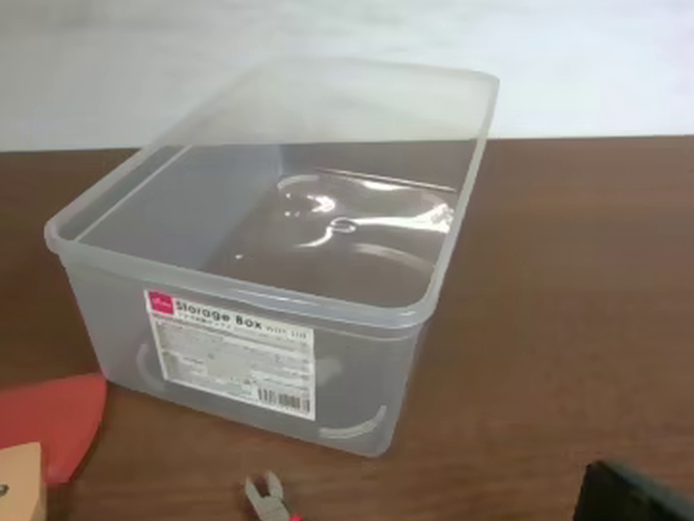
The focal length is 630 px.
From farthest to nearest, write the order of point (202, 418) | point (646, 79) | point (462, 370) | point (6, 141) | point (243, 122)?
point (646, 79), point (6, 141), point (243, 122), point (462, 370), point (202, 418)

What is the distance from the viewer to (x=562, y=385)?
13.95 inches

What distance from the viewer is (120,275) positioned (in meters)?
0.263

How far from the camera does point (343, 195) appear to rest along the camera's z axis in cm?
53.4

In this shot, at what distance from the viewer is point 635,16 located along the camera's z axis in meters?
0.593

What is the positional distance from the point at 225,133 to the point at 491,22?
0.280 meters

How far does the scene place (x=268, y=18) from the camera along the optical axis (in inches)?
21.76

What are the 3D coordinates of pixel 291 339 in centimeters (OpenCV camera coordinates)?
(-2.4, 3.3, 25.6)

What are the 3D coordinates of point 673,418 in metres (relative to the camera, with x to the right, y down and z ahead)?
(0.169, 0.082, 0.338)

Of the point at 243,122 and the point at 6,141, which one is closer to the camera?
the point at 243,122

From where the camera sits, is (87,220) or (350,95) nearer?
(87,220)

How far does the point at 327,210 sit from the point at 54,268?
0.214m

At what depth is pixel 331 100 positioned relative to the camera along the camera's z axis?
0.590 meters

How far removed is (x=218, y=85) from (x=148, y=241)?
27.0cm

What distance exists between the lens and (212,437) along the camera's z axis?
309 mm

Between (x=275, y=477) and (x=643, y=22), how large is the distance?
534mm

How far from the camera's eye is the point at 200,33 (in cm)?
55.2

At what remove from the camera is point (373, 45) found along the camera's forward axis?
578 mm

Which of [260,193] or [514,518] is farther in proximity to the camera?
[260,193]

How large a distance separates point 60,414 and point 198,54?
14.59 inches

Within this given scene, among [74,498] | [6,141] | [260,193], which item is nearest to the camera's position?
[74,498]

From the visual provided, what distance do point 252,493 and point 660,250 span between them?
1.168 ft

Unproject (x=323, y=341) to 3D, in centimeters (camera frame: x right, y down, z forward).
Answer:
(-1.0, 3.3, 25.3)
